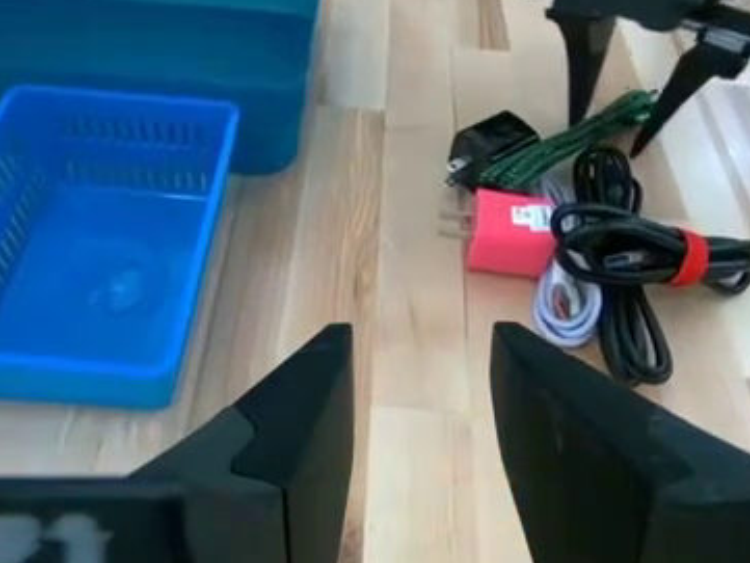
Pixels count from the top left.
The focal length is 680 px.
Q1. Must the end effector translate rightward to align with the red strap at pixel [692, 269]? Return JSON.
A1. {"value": true}

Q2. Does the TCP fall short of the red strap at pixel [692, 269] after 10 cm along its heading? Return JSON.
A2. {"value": true}

